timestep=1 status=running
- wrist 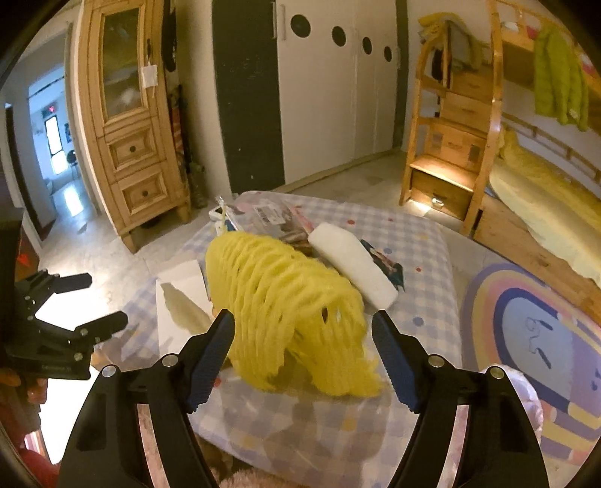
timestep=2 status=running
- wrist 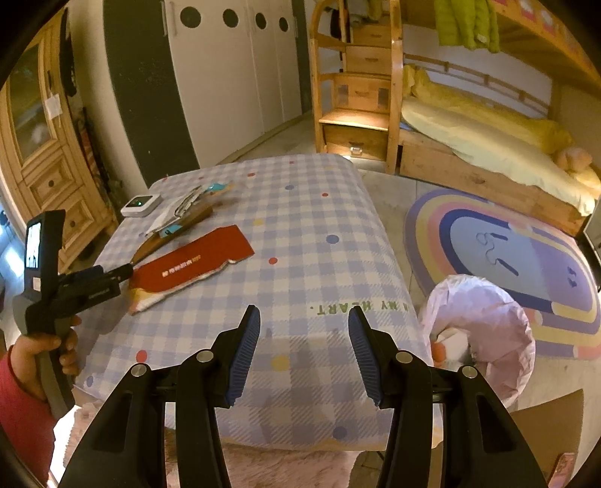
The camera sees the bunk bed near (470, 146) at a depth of 86 cm.
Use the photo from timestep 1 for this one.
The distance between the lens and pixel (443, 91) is 117 cm.
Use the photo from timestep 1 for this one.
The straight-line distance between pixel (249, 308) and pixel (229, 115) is 114 cm.
